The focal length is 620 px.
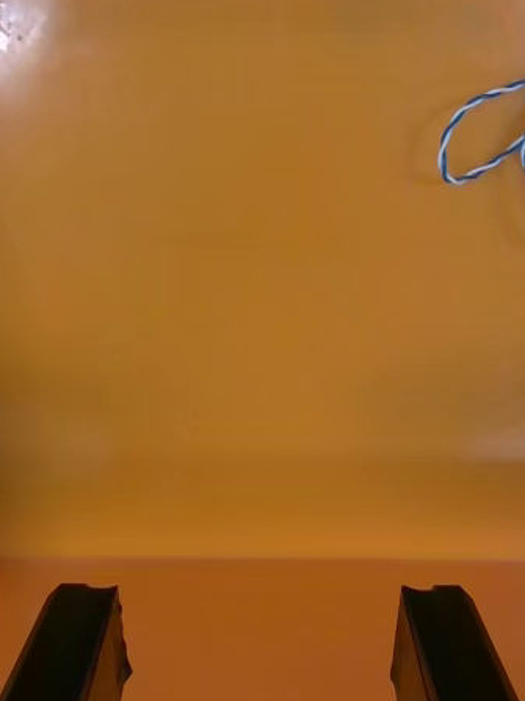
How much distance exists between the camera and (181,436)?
0.772 feet

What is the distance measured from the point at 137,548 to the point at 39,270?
11.9 cm

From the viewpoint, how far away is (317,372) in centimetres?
22.4

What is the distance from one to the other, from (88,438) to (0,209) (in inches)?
3.51

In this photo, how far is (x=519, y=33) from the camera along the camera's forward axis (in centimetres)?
18.0

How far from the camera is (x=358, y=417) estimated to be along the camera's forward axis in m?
0.231

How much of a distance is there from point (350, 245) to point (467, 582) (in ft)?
0.470

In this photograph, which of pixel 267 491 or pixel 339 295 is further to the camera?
pixel 267 491

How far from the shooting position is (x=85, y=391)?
0.228 meters

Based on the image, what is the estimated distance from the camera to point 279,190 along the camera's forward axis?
0.199m

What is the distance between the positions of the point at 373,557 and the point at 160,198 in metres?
0.164

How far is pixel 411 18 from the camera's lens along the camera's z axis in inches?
7.03

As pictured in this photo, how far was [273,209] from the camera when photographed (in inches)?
7.93

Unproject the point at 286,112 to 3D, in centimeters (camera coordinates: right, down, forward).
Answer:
(0.7, -7.5, 18.9)

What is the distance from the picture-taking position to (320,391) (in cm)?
22.7

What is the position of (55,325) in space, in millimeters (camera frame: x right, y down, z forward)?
(-73, -9, 218)

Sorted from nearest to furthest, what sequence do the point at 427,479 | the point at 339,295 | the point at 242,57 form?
the point at 242,57
the point at 339,295
the point at 427,479

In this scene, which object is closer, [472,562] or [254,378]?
[254,378]

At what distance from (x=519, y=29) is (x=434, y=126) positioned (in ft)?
0.121

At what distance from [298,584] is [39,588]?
0.101 meters

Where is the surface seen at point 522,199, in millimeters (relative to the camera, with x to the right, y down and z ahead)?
(85, -49, 200)

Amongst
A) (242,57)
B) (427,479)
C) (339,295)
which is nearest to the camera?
(242,57)
